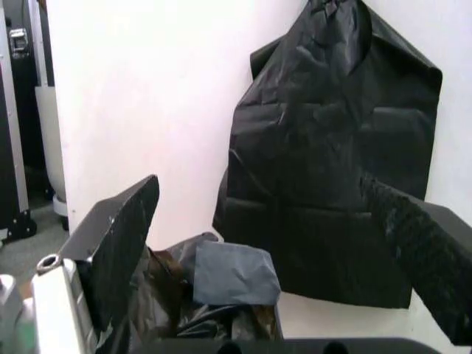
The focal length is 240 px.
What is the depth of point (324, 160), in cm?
36.5
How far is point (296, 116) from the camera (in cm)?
37.0
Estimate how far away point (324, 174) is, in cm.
36.7
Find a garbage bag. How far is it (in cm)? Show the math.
Position in the image: (340, 105)
Edge pixels: (231, 133), (429, 163)
Apparent size = sqrt((429 - 231)^2 + (163 - 133)^2) = 200 px
Physical size: about 29.5 cm
Depth = focal length * physical size / apparent size = 240 * 29.5 / 200 = 35.4 cm
